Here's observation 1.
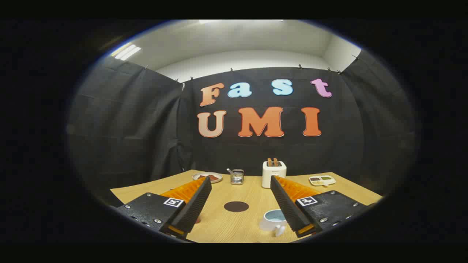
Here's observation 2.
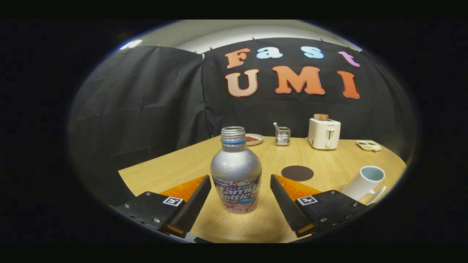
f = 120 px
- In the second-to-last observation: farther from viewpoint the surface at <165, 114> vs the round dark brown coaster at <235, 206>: The surface at <165, 114>.
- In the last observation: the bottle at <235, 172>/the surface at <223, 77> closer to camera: The bottle at <235, 172>.
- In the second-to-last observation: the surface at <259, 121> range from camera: 39.1 inches.
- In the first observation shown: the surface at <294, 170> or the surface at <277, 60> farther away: The surface at <277, 60>.
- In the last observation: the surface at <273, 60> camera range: 30.7 inches.
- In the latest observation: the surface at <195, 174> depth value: 14.3 inches.
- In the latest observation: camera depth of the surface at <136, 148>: 29.0 inches.
